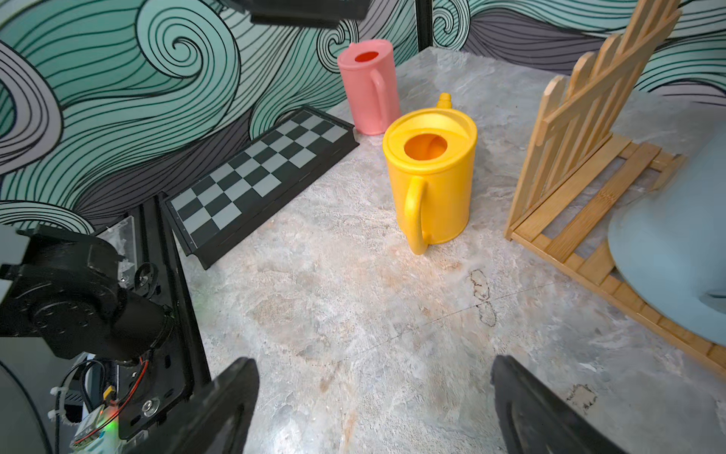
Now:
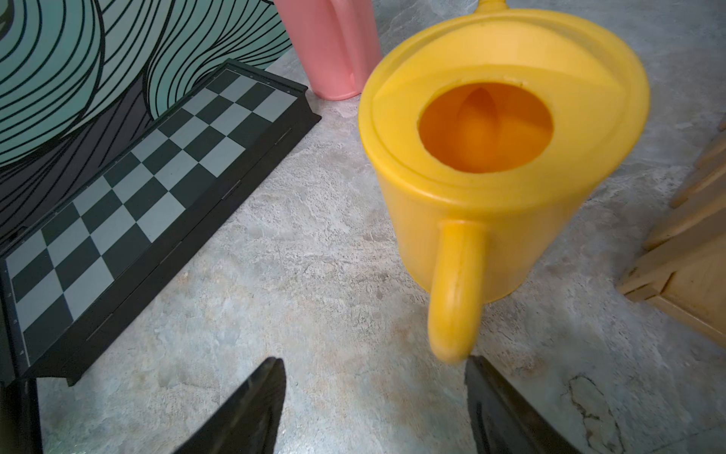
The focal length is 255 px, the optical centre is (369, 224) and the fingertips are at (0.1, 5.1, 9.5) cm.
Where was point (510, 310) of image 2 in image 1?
[450, 243]
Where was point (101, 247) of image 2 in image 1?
[232, 198]
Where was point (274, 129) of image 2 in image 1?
[333, 146]
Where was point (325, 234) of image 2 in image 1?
[356, 205]
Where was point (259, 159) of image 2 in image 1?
[321, 163]
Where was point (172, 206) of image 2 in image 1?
[273, 180]
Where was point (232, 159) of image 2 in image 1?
[308, 160]
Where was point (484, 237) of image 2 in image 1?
[424, 182]
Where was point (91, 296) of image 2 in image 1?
[228, 219]
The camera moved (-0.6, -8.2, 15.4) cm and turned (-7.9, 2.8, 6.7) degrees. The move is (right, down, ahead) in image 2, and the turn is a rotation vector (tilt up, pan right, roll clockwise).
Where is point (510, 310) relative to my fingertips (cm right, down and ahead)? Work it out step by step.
In image 1: (450, 243)
Lens distortion: small
With the camera's turn undone = (450, 243) rotated by (7.9, -2.8, -6.7) degrees = (436, 199)
Disparity in y = 199 - 310 = -111 px
Pixels from centre = 199 - 224 = -25 px
Depth = (focal length × move down - pixels from centre × move ahead) / disparity = (255 × (-8.2) - (-25) × 15.4) / (-111) = (-2091 - (-385)) / (-111) = -1706 / (-111) = 15.4 cm
Right of the camera ≈ 8.6 cm
Down from the camera ≈ 4.8 cm
Offset = (right, down, depth) - fingertips = (8.6, 4.8, 15.4) - (0.1, 5.1, 9.5) = (8.5, -0.3, 5.9) cm
Between the fingers? no
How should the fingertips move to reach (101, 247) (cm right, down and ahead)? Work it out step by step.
In image 1: (232, 198)
Lens distortion: small
With the camera's turn undone = (232, 198) rotated by (7.9, -2.8, -6.7) degrees = (208, 178)
Disparity in x = 208 - 101 = 107 px
Pixels from centre = 208 - 369 = -161 px
Depth = (focal length × move right - pixels from centre × move ahead) / disparity = (255 × (-0.6) - (-161) × 15.4) / 107 = (-153 - (-2479.4)) / 107 = 2326.4 / 107 = 21.7 cm
Right of the camera = (x - centre x) × depth / focal length = (101 - 369) × 21.7 / 255 = -22.8 cm
Down from the camera = (y - centre y) × depth / focal length = (247 - 224) × 21.7 / 255 = 2.0 cm
Offset = (right, down, depth) - fingertips = (-22.8, 2.0, 21.7) - (0.1, 5.1, 9.5) = (-22.9, -3.1, 12.2) cm
Between the fingers? no
